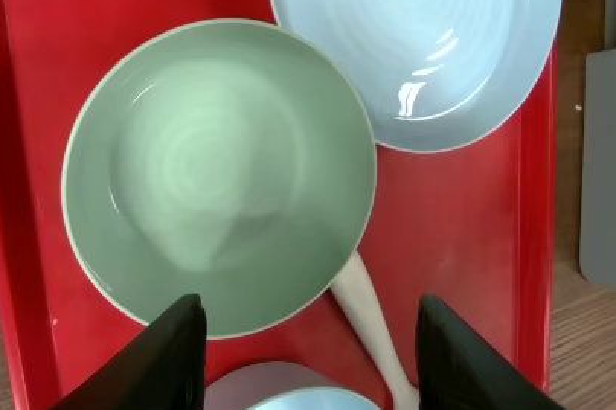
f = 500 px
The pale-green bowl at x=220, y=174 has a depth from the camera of 22.6 centimetres.
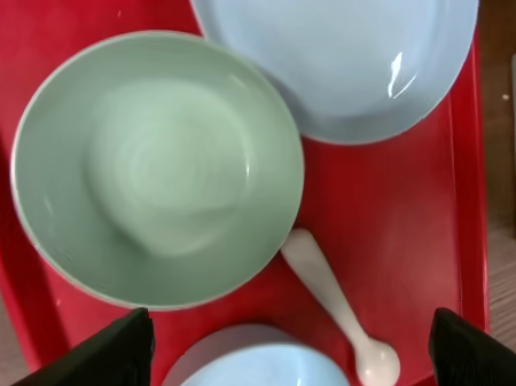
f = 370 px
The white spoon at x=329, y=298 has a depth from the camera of 24.4 centimetres.
